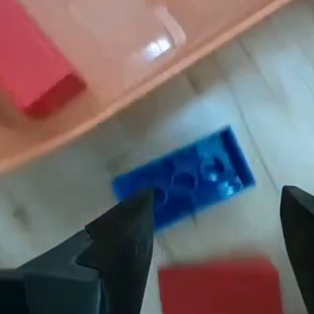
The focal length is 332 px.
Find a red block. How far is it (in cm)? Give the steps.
Pixel: (220, 293)
Opposite edges: (159, 291), (280, 291)
Apparent span = 280 - 159 = 121 px
Physical span ≈ 6.4 cm
Depth = focal length * physical span / apparent span = 332 * 6.4 / 121 = 17.6 cm
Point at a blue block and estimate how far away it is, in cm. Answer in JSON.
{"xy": [185, 179], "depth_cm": 17.2}
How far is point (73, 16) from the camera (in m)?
0.17
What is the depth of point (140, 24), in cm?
17.7
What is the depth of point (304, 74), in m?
0.19
